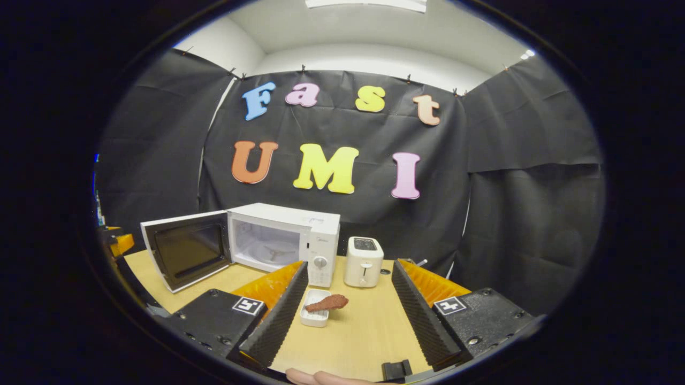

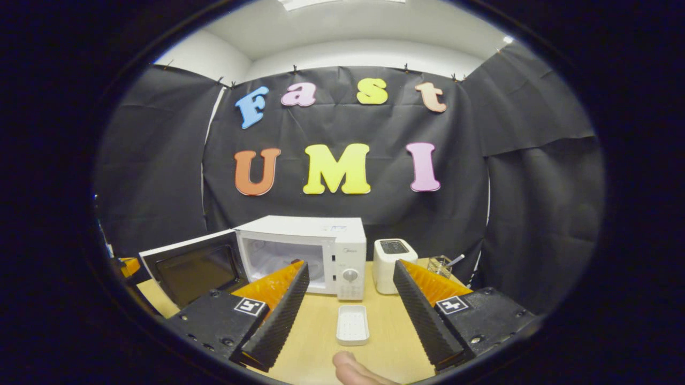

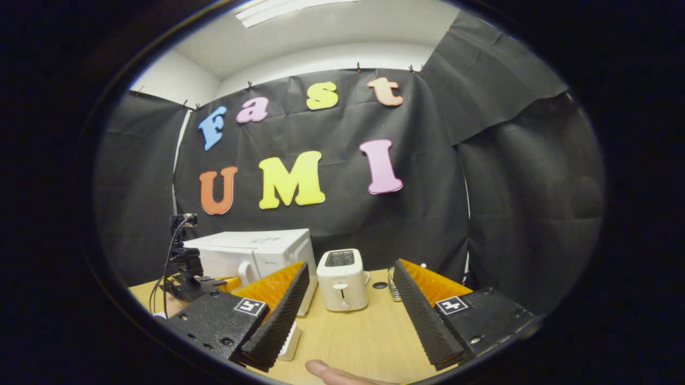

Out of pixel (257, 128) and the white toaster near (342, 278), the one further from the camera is pixel (257, 128).
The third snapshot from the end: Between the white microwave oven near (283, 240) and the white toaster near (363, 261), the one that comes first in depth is the white toaster.
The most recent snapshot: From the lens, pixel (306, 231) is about 63cm away.
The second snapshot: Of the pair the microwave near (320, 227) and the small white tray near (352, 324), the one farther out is the microwave.
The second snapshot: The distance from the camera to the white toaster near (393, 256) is 51cm.
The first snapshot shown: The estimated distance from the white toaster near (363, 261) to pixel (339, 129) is 87cm.
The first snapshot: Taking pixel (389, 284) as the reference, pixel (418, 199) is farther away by 36cm.
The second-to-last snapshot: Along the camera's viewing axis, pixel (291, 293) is 9cm out.
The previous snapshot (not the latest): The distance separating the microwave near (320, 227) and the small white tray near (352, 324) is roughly 37cm.
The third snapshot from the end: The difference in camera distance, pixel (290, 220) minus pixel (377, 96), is -40cm.
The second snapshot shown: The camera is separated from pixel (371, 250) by 89cm.
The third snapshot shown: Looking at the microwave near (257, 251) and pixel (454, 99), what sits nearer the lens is the microwave near (257, 251).
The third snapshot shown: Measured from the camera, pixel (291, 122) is 91cm away.
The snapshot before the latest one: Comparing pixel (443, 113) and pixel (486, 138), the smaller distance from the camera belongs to pixel (486, 138).
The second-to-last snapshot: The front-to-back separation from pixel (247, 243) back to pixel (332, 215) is 41cm.
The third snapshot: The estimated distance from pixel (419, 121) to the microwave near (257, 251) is 104cm.
